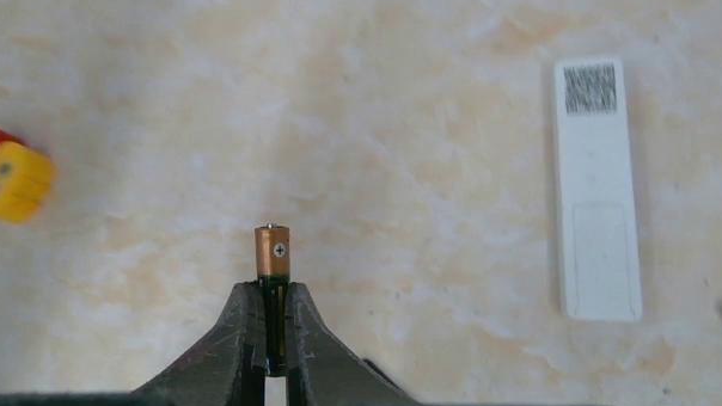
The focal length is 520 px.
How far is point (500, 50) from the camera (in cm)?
33.3
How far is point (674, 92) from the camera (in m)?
0.295
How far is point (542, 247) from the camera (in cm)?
29.9
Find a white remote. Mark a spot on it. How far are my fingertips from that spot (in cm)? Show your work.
Where the fingertips would meet: pixel (275, 294), depth ≈ 14.9 cm
White remote: pixel (600, 272), depth ≈ 26.7 cm
Ahead = object depth − fingertip depth = 26.7 − 14.9 = 11.8 cm
Right of the fingertips ≈ 16.6 cm
Down from the fingertips ≈ 0.5 cm
Distance = √(ahead² + right² + down²) = √(11.8² + 16.6² + 0.5²) = 20.4 cm
